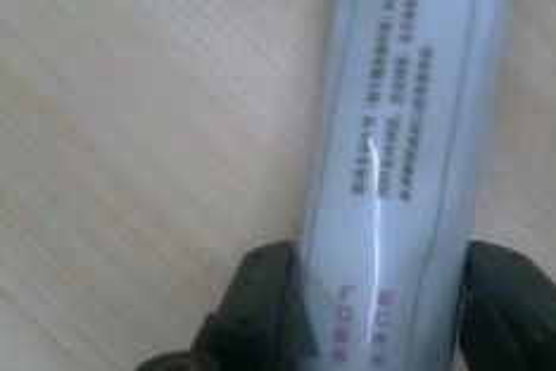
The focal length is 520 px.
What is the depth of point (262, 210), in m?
0.120
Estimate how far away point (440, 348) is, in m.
0.087
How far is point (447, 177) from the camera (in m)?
0.086
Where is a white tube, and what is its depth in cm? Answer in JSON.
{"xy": [419, 20], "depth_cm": 10.2}
